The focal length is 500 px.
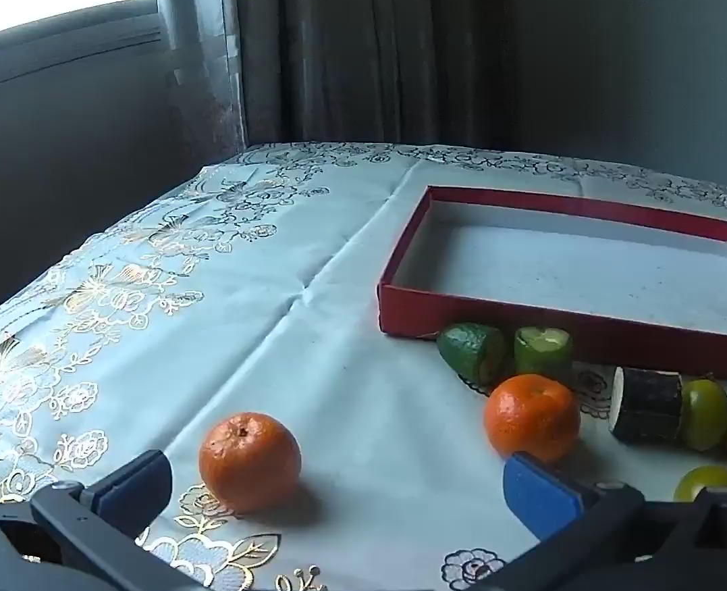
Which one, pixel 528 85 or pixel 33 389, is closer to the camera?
pixel 33 389

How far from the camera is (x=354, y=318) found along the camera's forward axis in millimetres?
329

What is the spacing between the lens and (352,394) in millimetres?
265

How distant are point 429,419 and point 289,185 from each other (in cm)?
39.8

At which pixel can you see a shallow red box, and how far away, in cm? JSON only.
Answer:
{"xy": [603, 337], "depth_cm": 26.0}

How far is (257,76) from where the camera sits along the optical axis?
0.753 metres

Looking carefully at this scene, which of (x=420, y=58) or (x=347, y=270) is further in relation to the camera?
(x=420, y=58)

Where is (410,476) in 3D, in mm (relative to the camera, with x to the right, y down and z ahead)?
(21, 81, 215)

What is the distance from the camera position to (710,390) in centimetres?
20.4

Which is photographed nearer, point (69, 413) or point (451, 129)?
point (69, 413)

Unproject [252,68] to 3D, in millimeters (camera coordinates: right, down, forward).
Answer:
(-174, -368, 741)

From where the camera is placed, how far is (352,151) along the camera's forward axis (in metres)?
0.679

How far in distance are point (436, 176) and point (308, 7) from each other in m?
0.409

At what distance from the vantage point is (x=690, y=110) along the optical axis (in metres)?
0.966

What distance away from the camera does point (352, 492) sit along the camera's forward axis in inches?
8.19

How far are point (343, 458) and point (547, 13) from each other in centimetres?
130.3

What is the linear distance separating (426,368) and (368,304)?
0.077 metres

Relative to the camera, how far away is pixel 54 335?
0.329 metres
